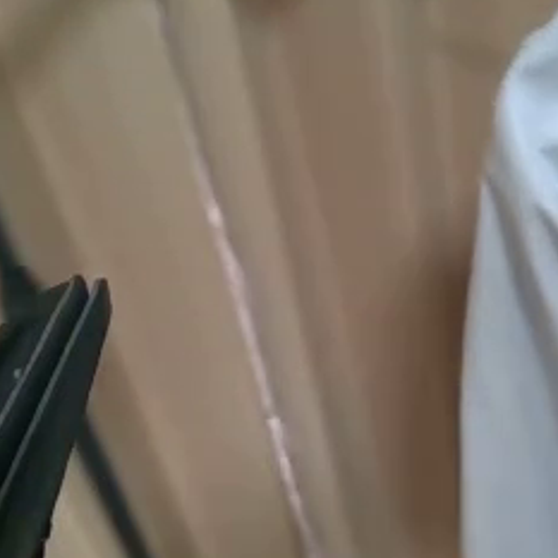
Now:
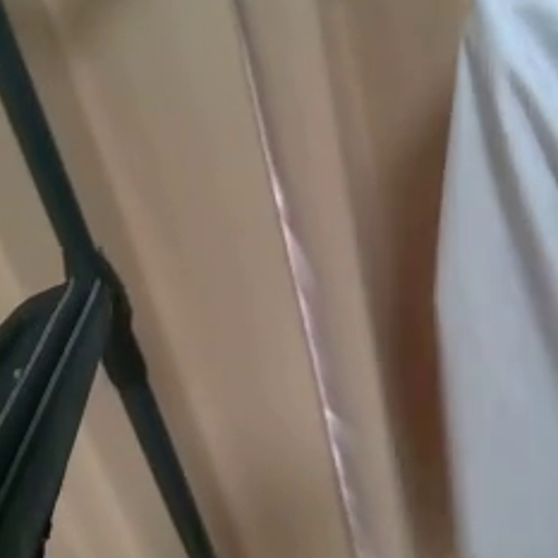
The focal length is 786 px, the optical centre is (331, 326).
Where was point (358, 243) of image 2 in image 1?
[293, 260]
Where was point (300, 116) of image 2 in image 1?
[231, 142]
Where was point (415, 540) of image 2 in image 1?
[367, 548]
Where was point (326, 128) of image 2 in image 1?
[256, 153]
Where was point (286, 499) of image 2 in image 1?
[238, 507]
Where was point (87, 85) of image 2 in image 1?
[32, 113]
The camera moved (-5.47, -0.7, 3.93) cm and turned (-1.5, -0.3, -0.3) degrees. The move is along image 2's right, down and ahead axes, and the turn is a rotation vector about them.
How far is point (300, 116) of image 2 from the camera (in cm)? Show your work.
Match in image 1: (231, 142)
Lens distortion: small
Without the rotation = (231, 142) rotated by (1.5, 0.3, 0.3) degrees = (236, 120)
Parallax in x = 236 - 300 = -64 px
Pixels from centre = 236 - 331 = -95 px
Depth = (focal length · move right - pixels from centre · move ahead) / parallax = (786 · (-5.47) - (-95) · 3.93) / (-64) = (-4299.42 - (-373.35)) / (-64) = -3926.07 / (-64) = 61.3 cm
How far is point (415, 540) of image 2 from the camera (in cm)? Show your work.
Match in image 1: (367, 548)
Lens distortion: small
Without the rotation = (367, 548) rotated by (1.5, 0.3, 0.3) degrees = (370, 526)
Parallax in x = 370 - 415 = -45 px
Pixels from centre = 370 - 331 = 39 px
Depth = (focal length · move right - pixels from centre · move ahead) / parallax = (786 · (-5.47) - 39 · 3.93) / (-45) = (-4299.42 - 153.27) / (-45) = -4452.69 / (-45) = 98.9 cm
